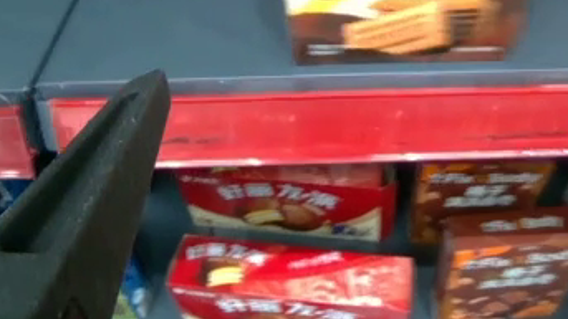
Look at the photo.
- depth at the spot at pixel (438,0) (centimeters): 24.5
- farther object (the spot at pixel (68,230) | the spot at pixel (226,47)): spot at pixel (226,47)
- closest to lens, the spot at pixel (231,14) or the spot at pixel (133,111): spot at pixel (133,111)
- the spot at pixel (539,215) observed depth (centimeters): 48.5
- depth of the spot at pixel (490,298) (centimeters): 52.5
